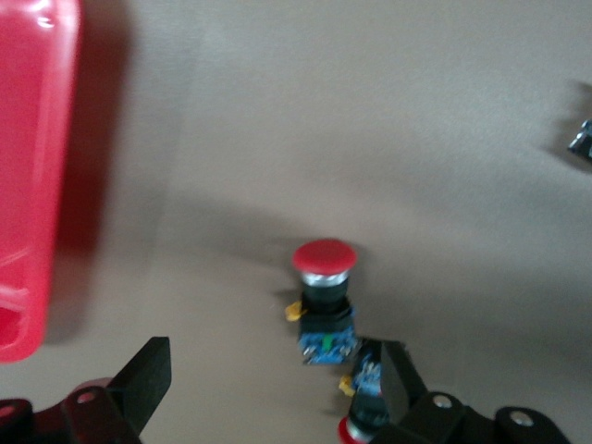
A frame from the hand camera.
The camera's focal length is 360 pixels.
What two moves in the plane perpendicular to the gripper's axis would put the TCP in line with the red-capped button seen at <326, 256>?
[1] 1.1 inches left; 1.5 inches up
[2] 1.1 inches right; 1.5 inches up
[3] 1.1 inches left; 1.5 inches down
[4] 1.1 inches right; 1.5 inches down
2
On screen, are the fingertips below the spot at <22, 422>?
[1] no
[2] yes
1
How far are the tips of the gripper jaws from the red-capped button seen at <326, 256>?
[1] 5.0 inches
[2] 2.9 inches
2
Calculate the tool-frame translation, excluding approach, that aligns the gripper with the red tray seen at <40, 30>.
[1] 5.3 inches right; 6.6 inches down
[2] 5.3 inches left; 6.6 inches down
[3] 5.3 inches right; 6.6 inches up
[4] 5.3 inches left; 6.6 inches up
4
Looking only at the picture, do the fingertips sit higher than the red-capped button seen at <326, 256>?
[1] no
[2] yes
1
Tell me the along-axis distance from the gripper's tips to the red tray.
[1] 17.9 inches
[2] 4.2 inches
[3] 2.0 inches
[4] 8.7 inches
3
